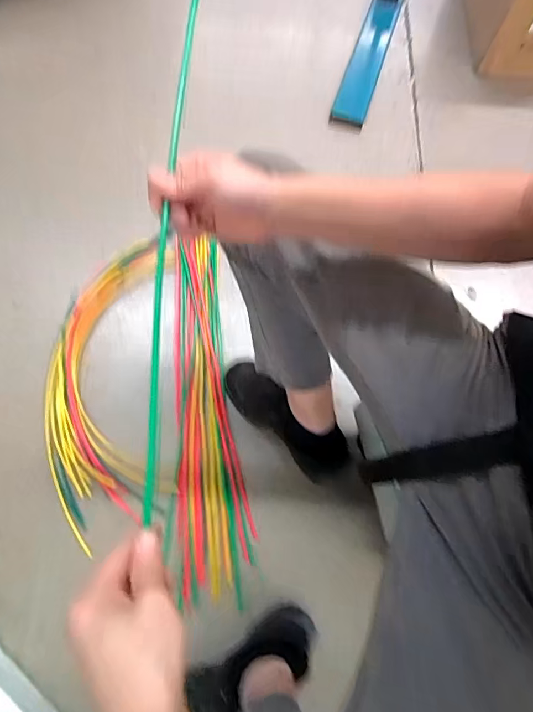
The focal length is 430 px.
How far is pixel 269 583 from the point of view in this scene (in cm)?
70.8

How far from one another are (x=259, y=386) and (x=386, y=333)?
36.3cm

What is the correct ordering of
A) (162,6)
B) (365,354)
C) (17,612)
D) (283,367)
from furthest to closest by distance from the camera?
1. (162,6)
2. (17,612)
3. (283,367)
4. (365,354)

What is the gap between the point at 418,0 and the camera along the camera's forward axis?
1.397 m

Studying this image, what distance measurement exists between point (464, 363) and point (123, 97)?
1.214 meters

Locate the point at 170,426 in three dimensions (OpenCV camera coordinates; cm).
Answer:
(-17.7, 13.0, 79.4)

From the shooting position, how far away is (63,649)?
0.652 m

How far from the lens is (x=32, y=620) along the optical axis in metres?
0.686

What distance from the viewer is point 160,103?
48.79 inches

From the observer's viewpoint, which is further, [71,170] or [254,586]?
[71,170]

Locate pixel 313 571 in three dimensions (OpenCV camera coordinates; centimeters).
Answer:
(7.9, 36.5, 72.9)

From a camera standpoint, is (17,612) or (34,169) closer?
(17,612)

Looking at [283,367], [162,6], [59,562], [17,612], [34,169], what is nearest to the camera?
[283,367]

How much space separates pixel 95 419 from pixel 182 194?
0.542m

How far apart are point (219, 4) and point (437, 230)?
4.574 feet

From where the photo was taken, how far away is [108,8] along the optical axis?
50.54 inches

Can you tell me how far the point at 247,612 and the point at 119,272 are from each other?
665 millimetres

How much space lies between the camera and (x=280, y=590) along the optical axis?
700 mm

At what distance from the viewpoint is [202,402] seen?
0.826m

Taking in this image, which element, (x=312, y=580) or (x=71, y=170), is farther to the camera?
(x=71, y=170)

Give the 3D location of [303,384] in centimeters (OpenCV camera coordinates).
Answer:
(5.5, 4.2, 63.2)

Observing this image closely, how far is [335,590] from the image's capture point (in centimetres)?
70.6

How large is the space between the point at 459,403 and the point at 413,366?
0.196 feet
